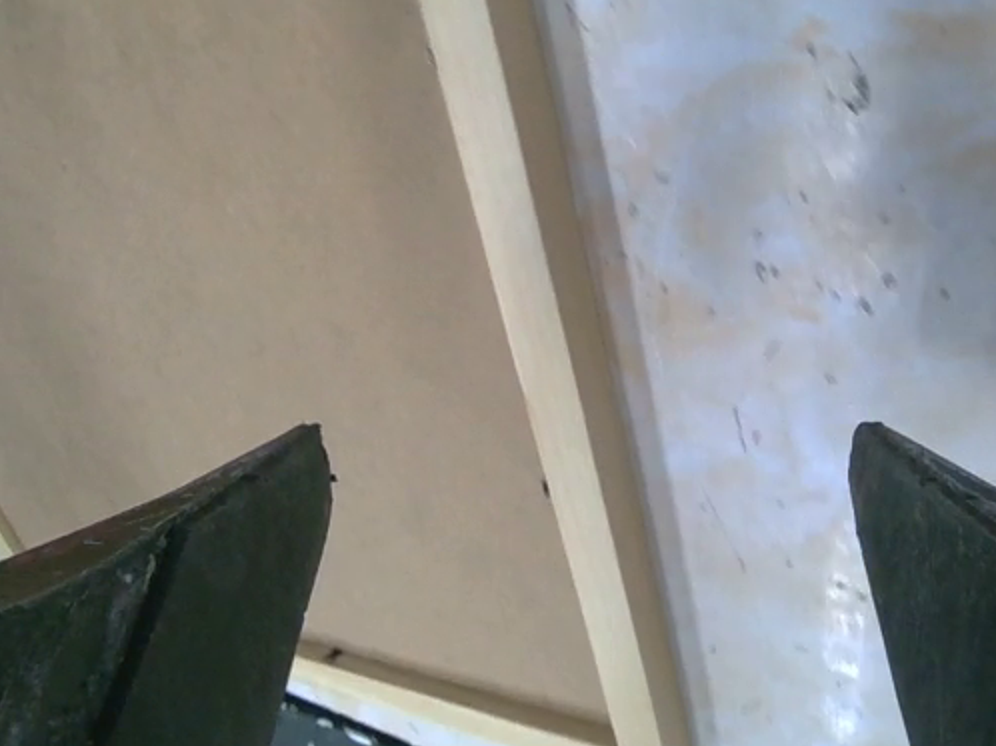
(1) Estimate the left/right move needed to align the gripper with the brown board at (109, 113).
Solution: Left: 13 centimetres
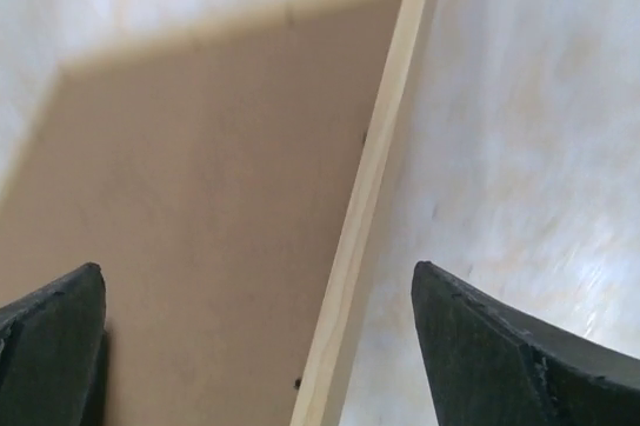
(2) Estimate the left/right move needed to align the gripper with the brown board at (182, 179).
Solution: Left: 6 centimetres
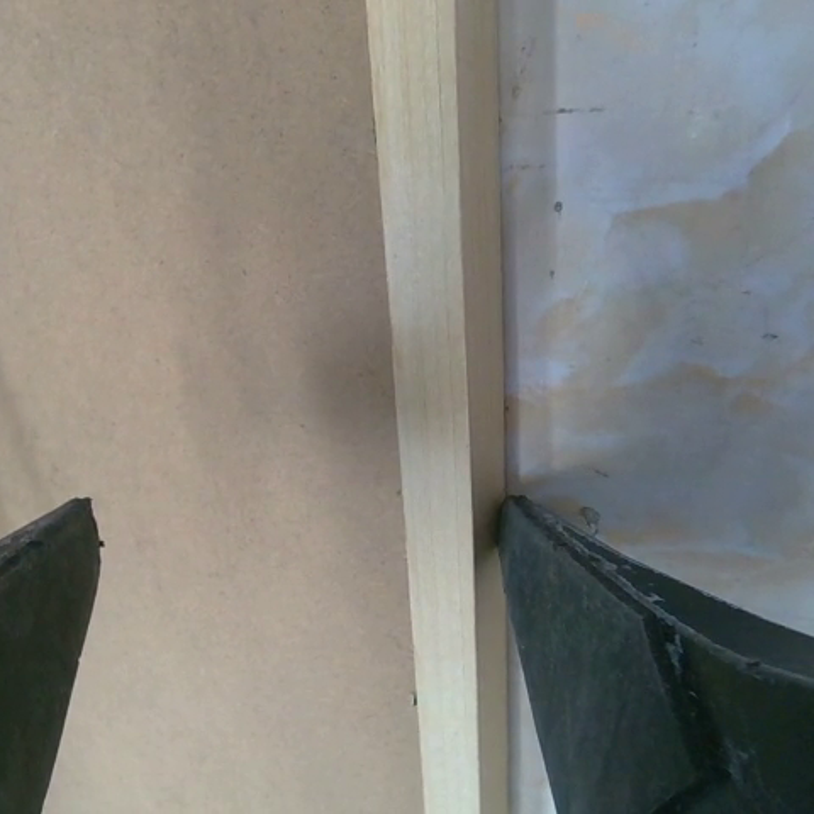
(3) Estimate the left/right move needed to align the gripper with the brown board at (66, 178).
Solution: Left: 6 centimetres
